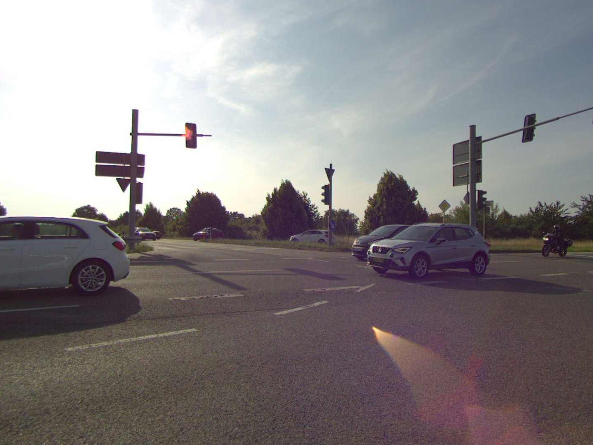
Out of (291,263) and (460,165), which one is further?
(460,165)

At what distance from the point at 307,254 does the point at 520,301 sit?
1003 centimetres

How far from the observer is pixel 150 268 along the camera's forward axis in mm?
8160

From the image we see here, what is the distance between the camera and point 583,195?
2609 inches

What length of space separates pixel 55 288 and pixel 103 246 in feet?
4.27

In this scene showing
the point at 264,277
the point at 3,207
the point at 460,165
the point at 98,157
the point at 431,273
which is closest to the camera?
the point at 264,277

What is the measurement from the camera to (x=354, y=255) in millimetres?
17552

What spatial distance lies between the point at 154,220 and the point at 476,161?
192ft

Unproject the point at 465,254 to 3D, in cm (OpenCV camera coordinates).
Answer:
(509, 94, 1258)

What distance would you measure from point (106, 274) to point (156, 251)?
104 cm

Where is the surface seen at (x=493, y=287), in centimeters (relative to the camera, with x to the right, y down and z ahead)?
(465, 148, 991)

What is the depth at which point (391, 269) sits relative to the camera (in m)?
12.9

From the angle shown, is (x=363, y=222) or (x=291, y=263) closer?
(x=291, y=263)

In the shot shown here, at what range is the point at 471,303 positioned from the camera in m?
7.80

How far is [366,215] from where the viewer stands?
43588 millimetres

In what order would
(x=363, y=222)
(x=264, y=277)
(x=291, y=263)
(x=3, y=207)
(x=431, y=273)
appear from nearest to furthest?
(x=264, y=277) < (x=431, y=273) < (x=291, y=263) < (x=363, y=222) < (x=3, y=207)

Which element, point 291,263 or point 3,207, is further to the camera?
point 3,207

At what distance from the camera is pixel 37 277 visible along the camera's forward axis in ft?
23.2

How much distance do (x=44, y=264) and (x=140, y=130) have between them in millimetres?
16206

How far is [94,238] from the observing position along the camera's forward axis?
7637 millimetres

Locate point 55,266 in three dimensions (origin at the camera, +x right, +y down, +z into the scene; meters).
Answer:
(-4.33, 0.75, 7.16)

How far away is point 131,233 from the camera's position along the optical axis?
8023 mm

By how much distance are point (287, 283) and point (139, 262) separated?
334 cm
